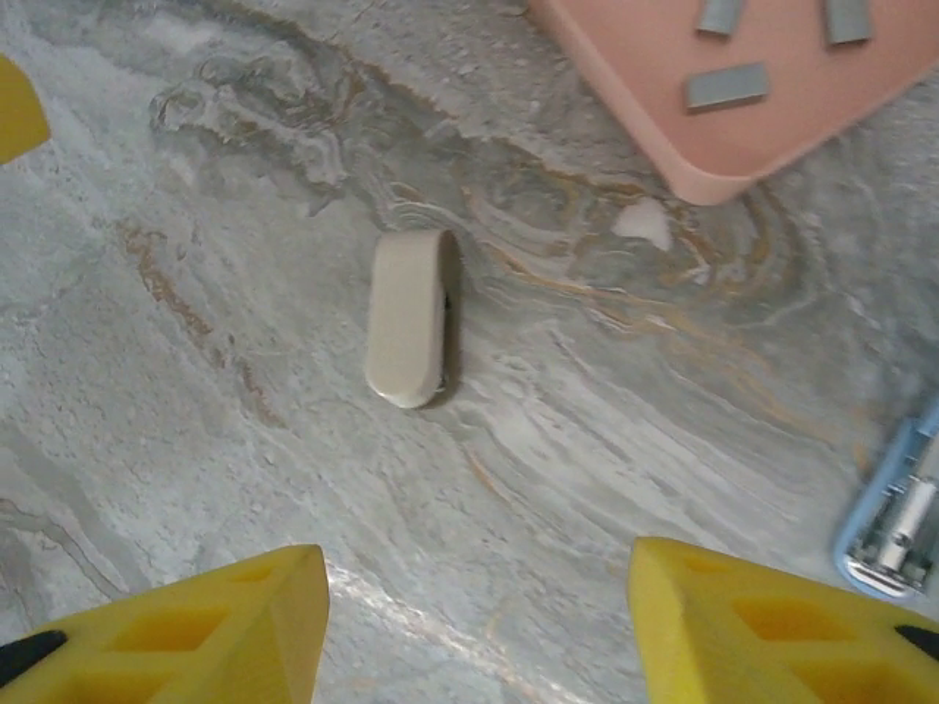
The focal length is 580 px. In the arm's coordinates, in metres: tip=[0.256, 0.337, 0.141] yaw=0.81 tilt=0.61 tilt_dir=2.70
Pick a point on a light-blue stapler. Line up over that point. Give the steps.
Light-blue stapler: pixel (895, 517)
Where the gripper would land: (548, 491)
Error right in the picture ≈ 0.110 m
Error up in the picture ≈ -0.007 m
Picture right, in the arm's axes = (cos(yaw), sin(yaw)) = (cos(0.81), sin(0.81)) = (0.689, 0.724)
Picture up, in the arm's axes = (-sin(yaw), cos(yaw)) = (-0.724, 0.689)
Move = error right × picture right + error up × picture up = 0.110 × (0.689, 0.724) + (-0.007) × (-0.724, 0.689) = (0.081, 0.075) m
New position = tip + move = (0.256, 0.337) + (0.081, 0.075) = (0.337, 0.412) m
Length of the move = √(0.081² + 0.075²) = 0.110 m
Lined up before the move (within 0.02 m)? 0.110 ≥ 0.02, so no
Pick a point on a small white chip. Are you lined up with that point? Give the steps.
Small white chip: pixel (726, 87)
Where the gripper would land: (548, 491)
Error right in the picture ≈ 0.071 m
Error up in the picture ≈ 0.143 m
Picture right, in the arm's axes = (cos(yaw), sin(yaw)) = (cos(0.81), sin(0.81)) = (0.689, 0.724)
Picture up, in the arm's axes = (-sin(yaw), cos(yaw)) = (-0.724, 0.689)
Move = error right × picture right + error up × picture up = 0.071 × (0.689, 0.724) + 0.143 × (-0.724, 0.689) = (-0.055, 0.150) m
New position = tip + move = (0.256, 0.337) + (-0.055, 0.150) = (0.201, 0.487) m
Length of the move = √((-0.055)² + 0.150²) = 0.160 m
Lined up (within 0.02 m)? 0.160 ≥ 0.02, so no
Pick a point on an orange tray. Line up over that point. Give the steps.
Orange tray: pixel (690, 175)
Where the gripper would land: (548, 491)
Error right in the picture ≈ 0.051 m
Error up in the picture ≈ 0.100 m
Picture right, in the arm's axes = (cos(yaw), sin(yaw)) = (cos(0.81), sin(0.81)) = (0.689, 0.724)
Picture up, in the arm's axes = (-sin(yaw), cos(yaw)) = (-0.724, 0.689)
Move = error right × picture right + error up × picture up = 0.051 × (0.689, 0.724) + 0.100 × (-0.724, 0.689) = (-0.037, 0.106) m
New position = tip + move = (0.256, 0.337) + (-0.037, 0.106) = (0.219, 0.443) m
Length of the move = √((-0.037)² + 0.106²) = 0.112 m
Lined up before the move (within 0.02 m)? 0.112 ≥ 0.02, so no
